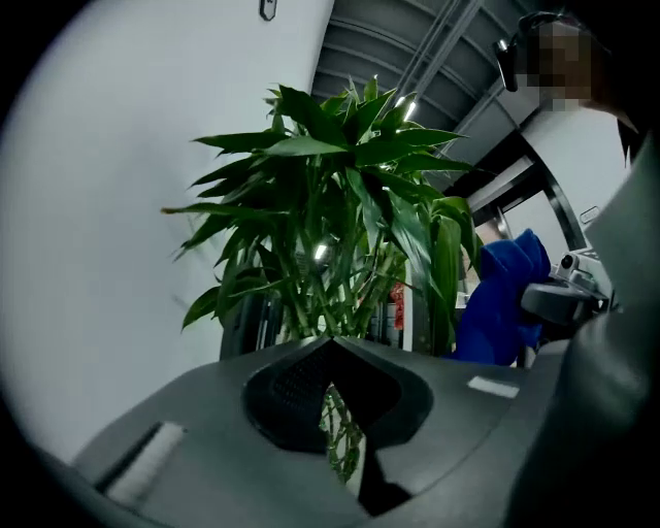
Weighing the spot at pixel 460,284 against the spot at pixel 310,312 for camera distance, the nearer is the spot at pixel 310,312.
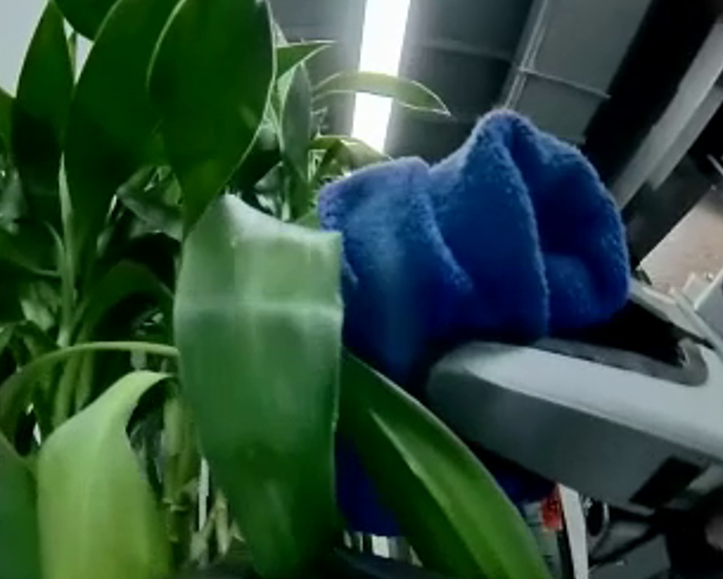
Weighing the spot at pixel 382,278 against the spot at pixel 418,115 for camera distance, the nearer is the spot at pixel 382,278.
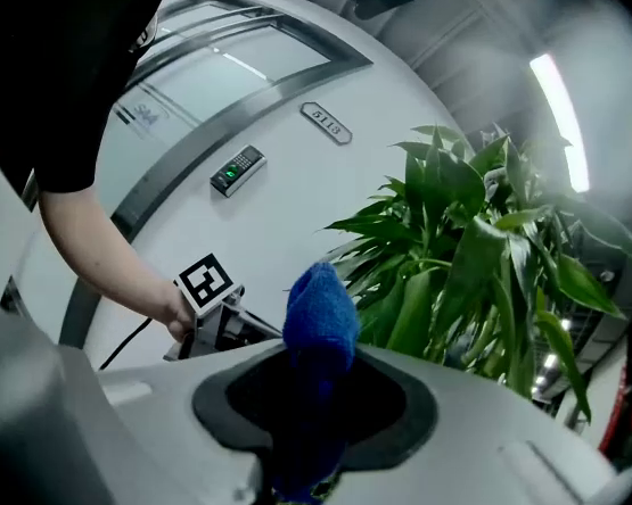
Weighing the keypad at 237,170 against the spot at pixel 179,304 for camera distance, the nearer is the spot at pixel 179,304.
